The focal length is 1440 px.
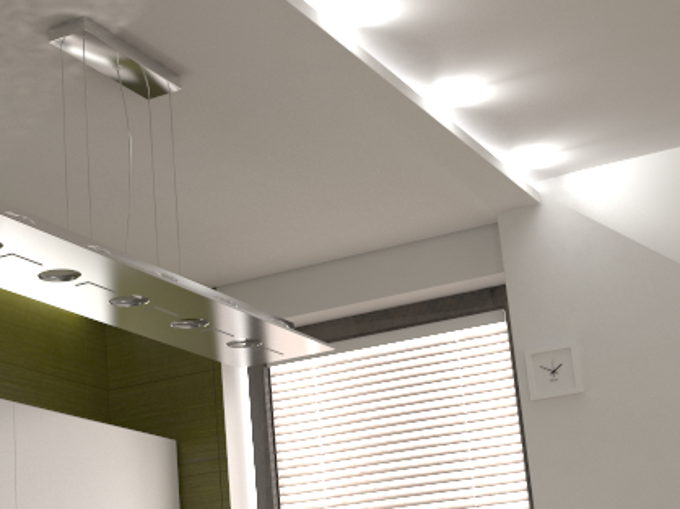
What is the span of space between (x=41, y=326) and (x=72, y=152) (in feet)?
4.92

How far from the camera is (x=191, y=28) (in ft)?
12.1

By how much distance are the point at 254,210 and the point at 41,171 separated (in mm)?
850

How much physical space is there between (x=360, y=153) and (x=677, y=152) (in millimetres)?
1175

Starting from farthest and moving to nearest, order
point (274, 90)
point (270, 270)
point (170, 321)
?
point (270, 270)
point (274, 90)
point (170, 321)

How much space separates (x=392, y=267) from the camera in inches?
220

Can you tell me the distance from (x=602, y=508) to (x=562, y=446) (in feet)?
0.81

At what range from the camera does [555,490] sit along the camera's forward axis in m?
5.00

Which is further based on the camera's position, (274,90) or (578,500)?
(578,500)

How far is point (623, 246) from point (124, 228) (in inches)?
68.2

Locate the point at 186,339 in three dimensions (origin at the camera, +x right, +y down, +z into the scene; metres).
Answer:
(-0.43, 0.23, 3.97)

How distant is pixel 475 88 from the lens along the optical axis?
445 cm

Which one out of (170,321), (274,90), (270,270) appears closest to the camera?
(170,321)

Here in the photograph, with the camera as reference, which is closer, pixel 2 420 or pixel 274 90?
pixel 274 90

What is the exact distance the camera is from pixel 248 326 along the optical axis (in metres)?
3.89

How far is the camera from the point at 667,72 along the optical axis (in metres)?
4.48

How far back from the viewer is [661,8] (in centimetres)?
406

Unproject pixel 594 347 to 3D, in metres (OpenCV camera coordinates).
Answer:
(0.86, 0.32, 5.06)

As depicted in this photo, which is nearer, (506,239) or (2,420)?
(2,420)

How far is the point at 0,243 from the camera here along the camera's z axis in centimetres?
320

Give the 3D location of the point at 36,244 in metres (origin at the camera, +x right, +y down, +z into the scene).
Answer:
(-0.66, -0.02, 3.09)

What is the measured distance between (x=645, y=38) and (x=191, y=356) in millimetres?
2445

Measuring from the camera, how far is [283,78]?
403 centimetres
